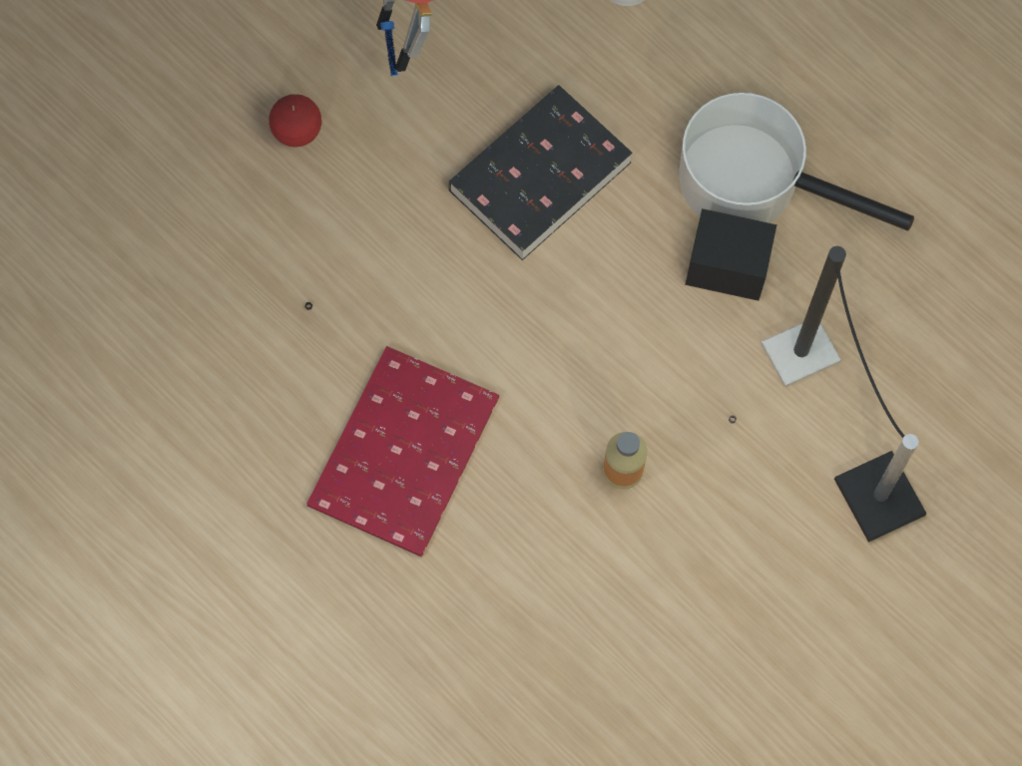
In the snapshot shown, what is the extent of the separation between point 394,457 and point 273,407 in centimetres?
18.2

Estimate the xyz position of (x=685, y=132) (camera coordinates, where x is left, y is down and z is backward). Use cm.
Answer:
(-24.0, -34.6, -328.7)

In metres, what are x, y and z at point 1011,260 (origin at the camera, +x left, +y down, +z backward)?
(-0.700, -0.171, -3.333)

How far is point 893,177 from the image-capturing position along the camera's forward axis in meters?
3.373

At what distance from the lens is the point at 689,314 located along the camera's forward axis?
10.821ft

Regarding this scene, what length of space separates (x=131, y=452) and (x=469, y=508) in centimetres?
46.3

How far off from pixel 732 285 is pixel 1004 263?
0.391 metres

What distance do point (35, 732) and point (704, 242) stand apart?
1100 mm

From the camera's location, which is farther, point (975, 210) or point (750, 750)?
point (975, 210)

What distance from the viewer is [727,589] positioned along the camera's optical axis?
3.167 m

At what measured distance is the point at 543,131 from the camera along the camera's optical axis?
3.352 m

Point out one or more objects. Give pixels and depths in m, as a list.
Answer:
- book (540,172): 3.330 m
- bottle (625,460): 3.122 m

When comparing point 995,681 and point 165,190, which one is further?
point 165,190

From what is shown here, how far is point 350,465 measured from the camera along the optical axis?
3.206 meters

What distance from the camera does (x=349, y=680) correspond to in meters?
3.118

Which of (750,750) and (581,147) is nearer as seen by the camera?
(750,750)

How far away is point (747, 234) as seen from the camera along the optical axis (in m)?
3.247

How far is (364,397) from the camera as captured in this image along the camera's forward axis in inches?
127.52
